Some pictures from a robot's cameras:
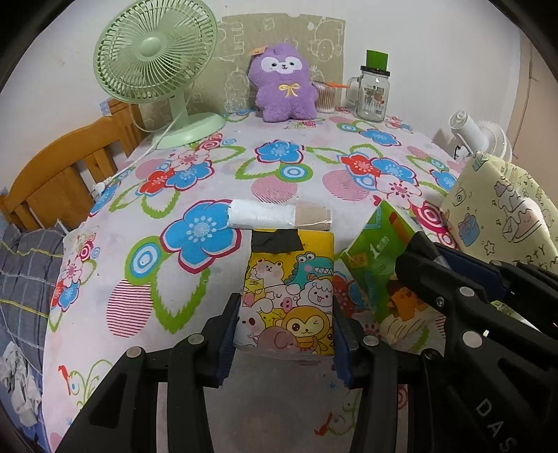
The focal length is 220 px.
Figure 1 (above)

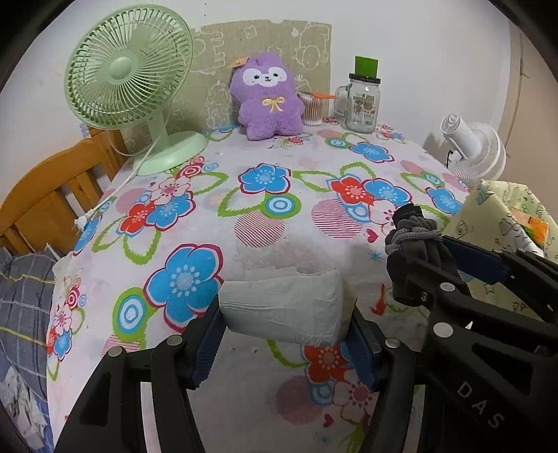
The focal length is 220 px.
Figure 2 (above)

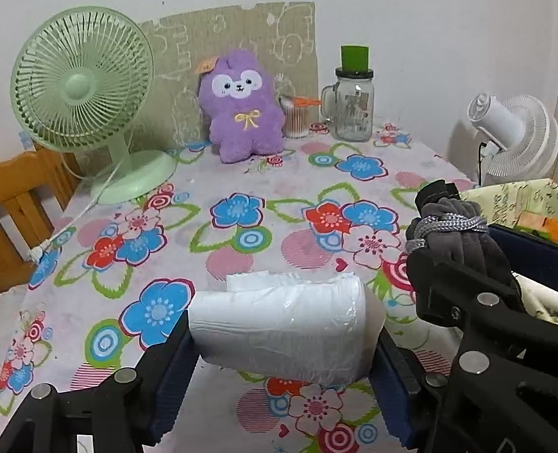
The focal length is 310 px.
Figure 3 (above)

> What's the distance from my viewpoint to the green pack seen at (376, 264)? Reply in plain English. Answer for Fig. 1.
The camera is 11.9 cm from the green pack seen at (376, 264).
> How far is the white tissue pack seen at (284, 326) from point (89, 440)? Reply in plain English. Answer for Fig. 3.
About 23.8 cm.
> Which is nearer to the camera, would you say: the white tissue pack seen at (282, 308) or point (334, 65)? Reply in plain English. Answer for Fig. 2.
Pretty sure it's the white tissue pack seen at (282, 308).
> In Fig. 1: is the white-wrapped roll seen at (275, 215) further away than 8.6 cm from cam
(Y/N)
Y
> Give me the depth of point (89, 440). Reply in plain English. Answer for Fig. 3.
It's about 17.3 cm away.
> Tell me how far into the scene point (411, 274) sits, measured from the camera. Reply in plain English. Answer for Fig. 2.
9.4 cm or so.
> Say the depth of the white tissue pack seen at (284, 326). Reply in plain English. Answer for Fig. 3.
Approximately 8.4 cm.
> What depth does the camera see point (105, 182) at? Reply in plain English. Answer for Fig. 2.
Estimated at 44.8 cm.
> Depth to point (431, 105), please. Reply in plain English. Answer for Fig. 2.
Depth: 51.0 cm.
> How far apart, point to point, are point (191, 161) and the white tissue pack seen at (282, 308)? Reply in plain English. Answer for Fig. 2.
Around 35.6 cm, point to point.
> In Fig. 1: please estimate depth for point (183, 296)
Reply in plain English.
It's about 15.8 cm away.
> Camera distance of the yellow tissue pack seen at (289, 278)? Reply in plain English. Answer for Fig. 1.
Estimated at 11.0 cm.
